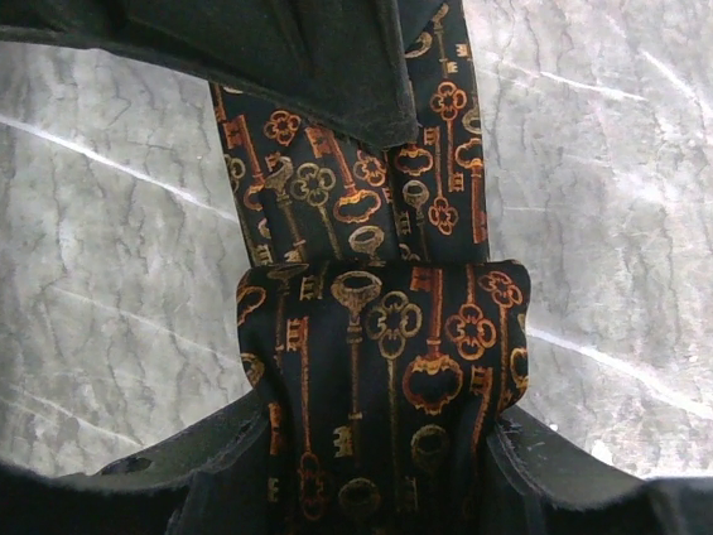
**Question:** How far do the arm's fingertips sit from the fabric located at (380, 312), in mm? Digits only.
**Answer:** 39

